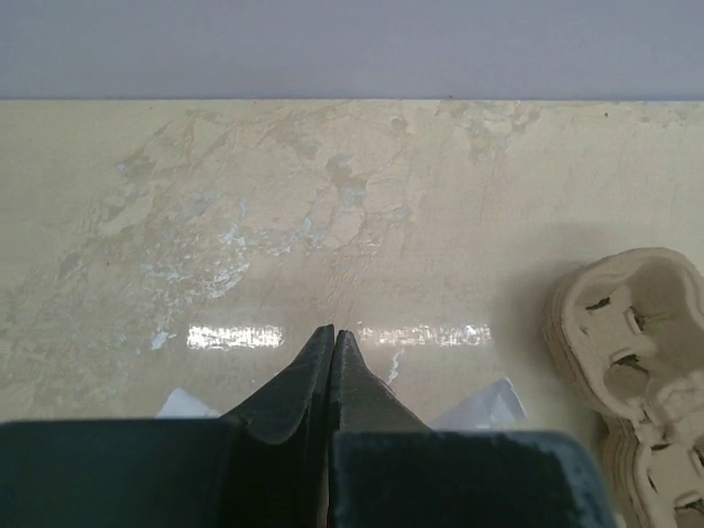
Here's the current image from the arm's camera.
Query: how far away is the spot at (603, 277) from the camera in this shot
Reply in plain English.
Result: The estimated depth of the spot at (603, 277) from the camera is 29 centimetres.
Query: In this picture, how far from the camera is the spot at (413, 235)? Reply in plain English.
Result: The z-distance from the camera to the spot at (413, 235) is 36 centimetres.
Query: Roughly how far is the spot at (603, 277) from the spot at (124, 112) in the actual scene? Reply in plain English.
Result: The distance of the spot at (603, 277) from the spot at (124, 112) is about 40 centimetres.
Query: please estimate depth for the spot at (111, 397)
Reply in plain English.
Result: The range from the camera to the spot at (111, 397) is 33 centimetres.
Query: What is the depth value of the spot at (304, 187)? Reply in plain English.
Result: The estimated depth of the spot at (304, 187) from the camera is 36 centimetres.
